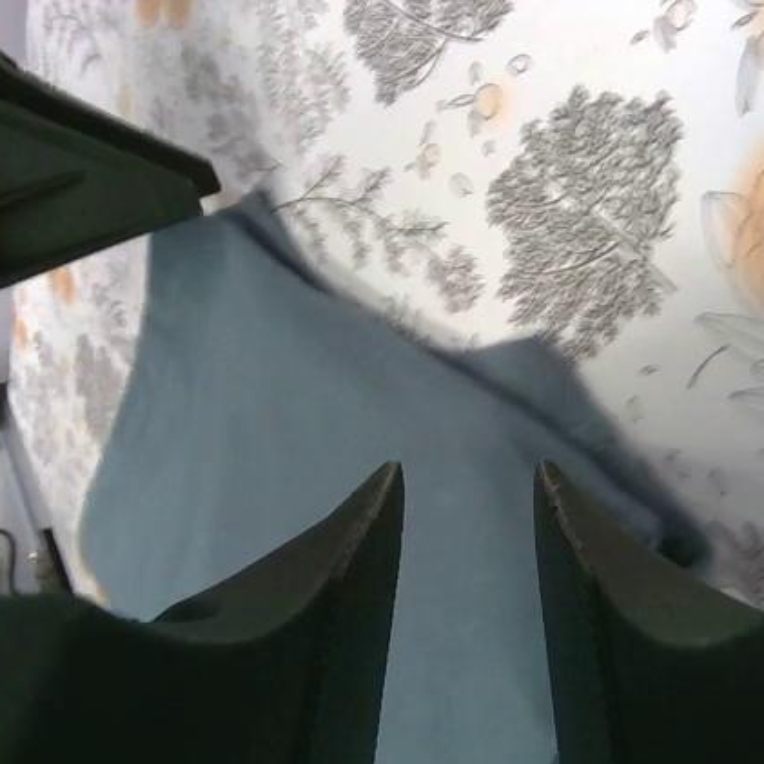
Is the robot's tool lined up with the floral cloth at <746, 171>, allowing 1 inch of error? -> nope
Does the blue cloth at <269, 392> lie on the left-hand or right-hand side of the gripper? -> left
fingertips to the floral cloth at <746, 171>, forward component along the gripper's axis only? I need it in inches. Digits only. -> 1.5
